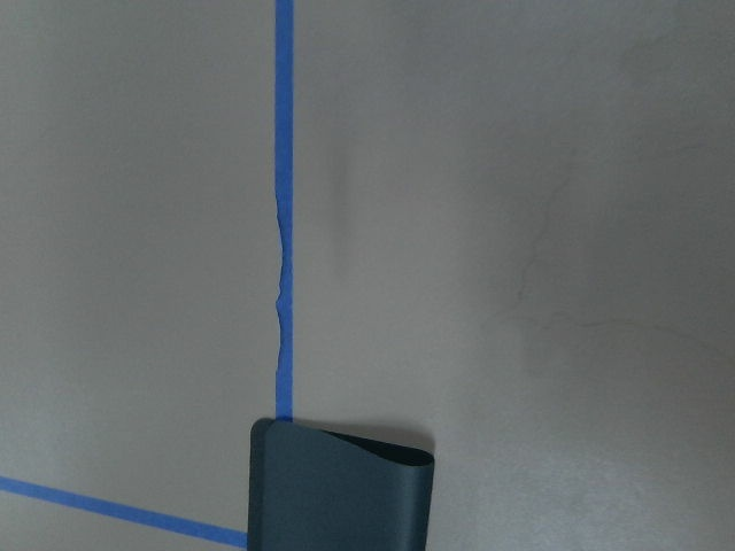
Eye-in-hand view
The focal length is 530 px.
<question>Which would the camera see as farther away: point (713,220) or point (454,379)?
A) point (713,220) B) point (454,379)</question>
<answer>B</answer>
<question>Point (124,443): less than 55 cm from camera?
A) No B) Yes</question>
<answer>B</answer>
<question>In three-dimensional space, how far apart are point (633,476) and point (578,479)? Use cm.</question>
<answer>2.2 cm</answer>
<question>How much distance separates the camera from point (578,479)?
A) 100.5 cm B) 10.7 cm C) 47.7 cm D) 22.6 cm</question>
<answer>D</answer>
<question>What's the depth of point (592,359) in this frame?
A) 40.1 cm B) 21.8 cm</question>
<answer>B</answer>
<question>Which object lies further away from the lens, point (329,401) or point (633,476)?
A) point (329,401) B) point (633,476)</question>
<answer>A</answer>
<question>Quick check: how far is point (713,220) from point (124,443)?
A) 46.0 cm B) 31.3 cm</question>
<answer>B</answer>
<question>Tell me how far it is between point (592,359) and point (454,379).
A) 12.6 cm B) 5.8 cm C) 27.3 cm D) 2.7 cm</question>
<answer>B</answer>
